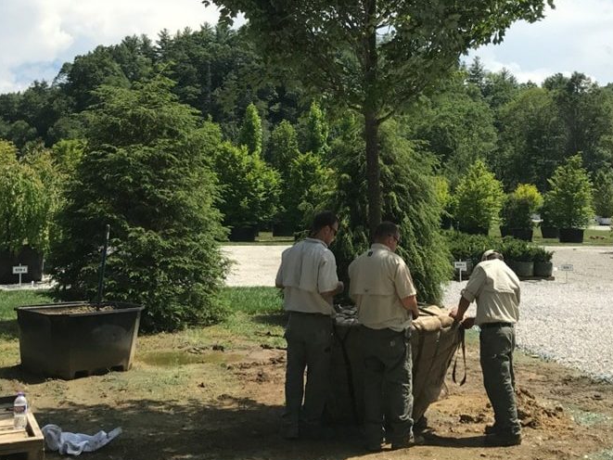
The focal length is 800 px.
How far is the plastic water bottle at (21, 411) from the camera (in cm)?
438.5
